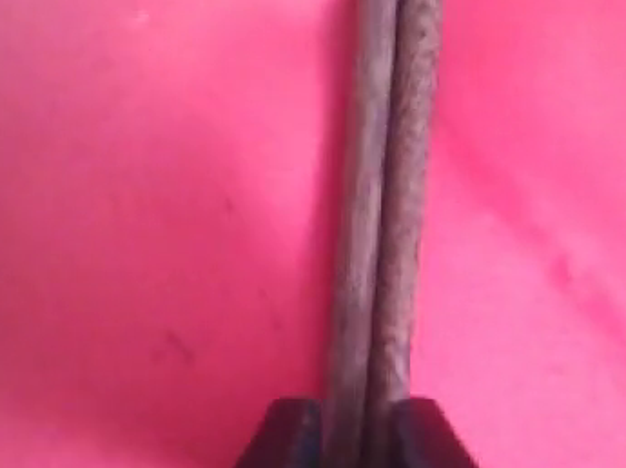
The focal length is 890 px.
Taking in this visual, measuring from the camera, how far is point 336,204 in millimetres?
136

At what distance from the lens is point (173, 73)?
137 millimetres

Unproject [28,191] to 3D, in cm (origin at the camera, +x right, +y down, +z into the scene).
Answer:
(-4.1, -0.6, 13.2)

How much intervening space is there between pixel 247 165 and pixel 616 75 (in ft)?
0.204

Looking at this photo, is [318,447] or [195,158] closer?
[318,447]

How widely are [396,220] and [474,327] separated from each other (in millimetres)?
20

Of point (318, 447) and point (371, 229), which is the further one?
point (371, 229)

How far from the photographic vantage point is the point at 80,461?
0.126m

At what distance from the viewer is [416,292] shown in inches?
5.29

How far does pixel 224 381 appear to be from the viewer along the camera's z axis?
130 millimetres

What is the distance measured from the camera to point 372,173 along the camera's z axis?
0.442 ft

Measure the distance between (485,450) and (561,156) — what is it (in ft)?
0.156

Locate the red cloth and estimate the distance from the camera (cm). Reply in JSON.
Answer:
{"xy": [44, 182], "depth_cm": 13.3}

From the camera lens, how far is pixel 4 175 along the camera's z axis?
0.132 m

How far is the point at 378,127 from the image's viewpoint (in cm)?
13.6

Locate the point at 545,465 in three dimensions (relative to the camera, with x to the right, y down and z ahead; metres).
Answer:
(0.034, 0.034, 0.132)

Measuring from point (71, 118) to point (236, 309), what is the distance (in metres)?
0.038
